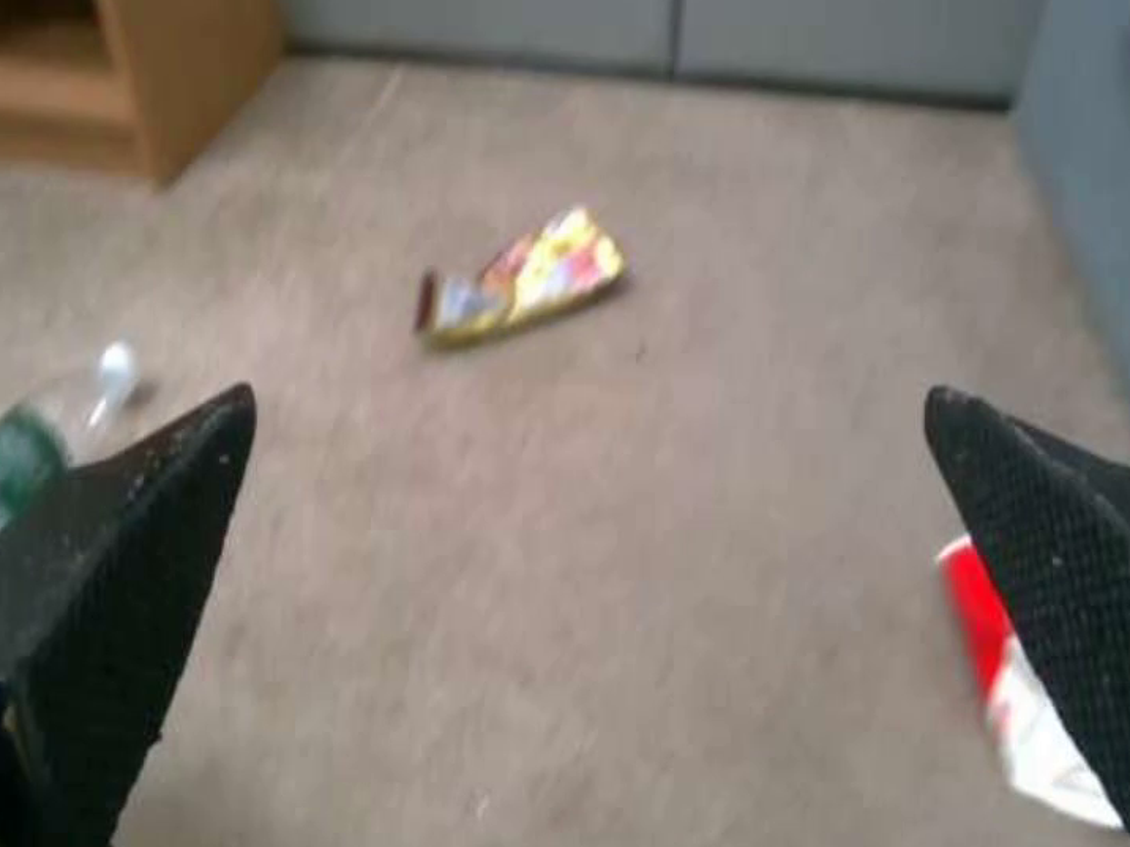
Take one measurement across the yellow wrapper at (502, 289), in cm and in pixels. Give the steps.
True size ~ 21.7 cm
Opposite edges: (416, 328), (612, 240)
Apparent size = sqrt((612 - 416)**2 + (328 - 240)**2) = 215 px
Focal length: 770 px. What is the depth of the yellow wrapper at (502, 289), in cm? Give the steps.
Distance from the camera = focal length * true size / apparent size = 770 * 21.7 / 215 = 77.7 cm
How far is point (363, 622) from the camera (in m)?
0.53
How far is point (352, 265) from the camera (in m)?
0.81
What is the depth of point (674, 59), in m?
1.08
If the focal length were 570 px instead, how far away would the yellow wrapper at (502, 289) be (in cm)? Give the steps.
Distance from the camera = focal length * true size / apparent size = 570 * 21.7 / 215 = 57.5 cm
